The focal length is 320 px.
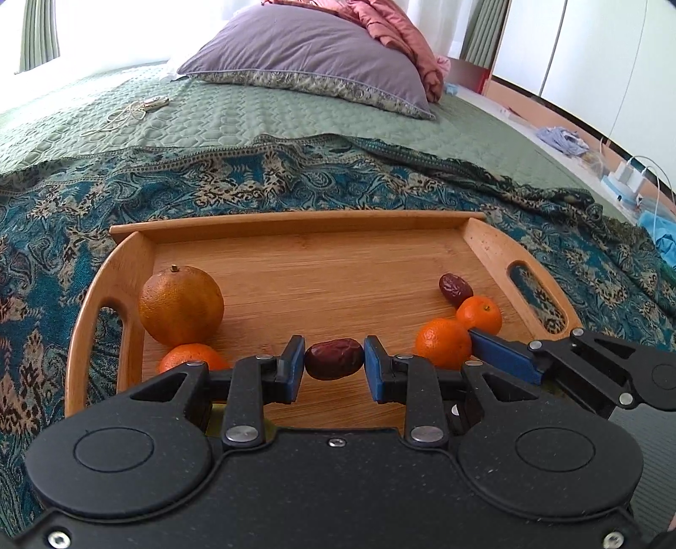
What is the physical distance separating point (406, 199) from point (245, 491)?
0.359 metres

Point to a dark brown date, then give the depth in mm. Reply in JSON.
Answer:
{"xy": [333, 359], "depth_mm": 137}

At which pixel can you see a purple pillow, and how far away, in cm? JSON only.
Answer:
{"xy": [313, 54], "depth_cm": 65.1}

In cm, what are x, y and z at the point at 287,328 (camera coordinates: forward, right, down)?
(20.2, -3.2, 4.1)

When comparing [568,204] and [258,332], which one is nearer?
[258,332]

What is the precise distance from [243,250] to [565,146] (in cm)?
111.8

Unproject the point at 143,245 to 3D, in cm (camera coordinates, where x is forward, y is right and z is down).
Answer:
(21.6, -15.3, -1.6)

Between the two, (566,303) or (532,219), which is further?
(532,219)

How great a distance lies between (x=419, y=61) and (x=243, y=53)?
494mm

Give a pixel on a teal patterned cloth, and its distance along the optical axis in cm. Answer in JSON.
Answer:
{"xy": [211, 185], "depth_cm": 31.6}

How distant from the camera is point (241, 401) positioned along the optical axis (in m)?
0.073

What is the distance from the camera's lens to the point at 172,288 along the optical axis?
150 mm

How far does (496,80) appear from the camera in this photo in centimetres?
127.5

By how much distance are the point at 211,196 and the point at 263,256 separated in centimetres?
11.2

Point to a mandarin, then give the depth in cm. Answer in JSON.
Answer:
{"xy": [479, 312], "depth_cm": 20.7}

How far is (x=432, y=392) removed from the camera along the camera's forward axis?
0.254 feet

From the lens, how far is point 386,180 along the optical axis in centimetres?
37.1

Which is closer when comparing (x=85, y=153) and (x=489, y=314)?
(x=489, y=314)

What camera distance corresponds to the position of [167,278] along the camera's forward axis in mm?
153

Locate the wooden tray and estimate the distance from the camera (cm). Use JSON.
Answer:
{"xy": [296, 228], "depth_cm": 26.6}

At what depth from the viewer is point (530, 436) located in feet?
0.170

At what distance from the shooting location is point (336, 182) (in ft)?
1.164
